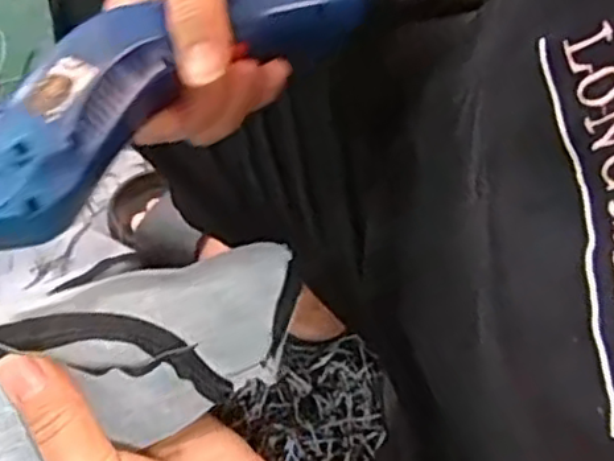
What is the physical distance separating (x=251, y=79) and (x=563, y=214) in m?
0.14

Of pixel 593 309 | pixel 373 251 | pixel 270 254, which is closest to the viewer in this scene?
pixel 593 309

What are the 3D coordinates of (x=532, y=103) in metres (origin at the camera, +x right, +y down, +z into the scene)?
(0.076, -0.043, 0.277)

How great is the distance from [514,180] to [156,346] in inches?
5.37

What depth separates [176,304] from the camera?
0.28 m

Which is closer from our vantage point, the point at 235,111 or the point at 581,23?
the point at 581,23

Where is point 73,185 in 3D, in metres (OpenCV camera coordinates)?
(-0.079, -0.015, 0.258)

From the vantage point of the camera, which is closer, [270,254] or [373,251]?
[270,254]

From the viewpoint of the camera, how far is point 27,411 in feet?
0.84

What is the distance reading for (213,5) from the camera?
30.2 cm

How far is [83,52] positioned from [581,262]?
0.611 ft

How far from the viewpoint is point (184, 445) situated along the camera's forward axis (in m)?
0.29

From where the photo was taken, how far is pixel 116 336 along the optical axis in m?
0.26

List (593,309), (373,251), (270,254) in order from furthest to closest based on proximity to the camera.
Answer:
(373,251) → (270,254) → (593,309)

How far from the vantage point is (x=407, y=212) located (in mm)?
386

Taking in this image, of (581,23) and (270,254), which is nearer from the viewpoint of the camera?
(581,23)

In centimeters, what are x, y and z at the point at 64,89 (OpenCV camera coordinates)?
(-8.6, -5.0, 26.9)

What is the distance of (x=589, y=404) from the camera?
0.24 metres

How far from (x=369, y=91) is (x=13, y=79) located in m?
0.59

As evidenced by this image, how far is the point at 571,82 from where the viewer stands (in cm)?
26.3

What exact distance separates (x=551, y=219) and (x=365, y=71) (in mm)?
165

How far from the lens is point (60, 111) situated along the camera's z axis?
264mm

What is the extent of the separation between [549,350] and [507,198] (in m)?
0.06
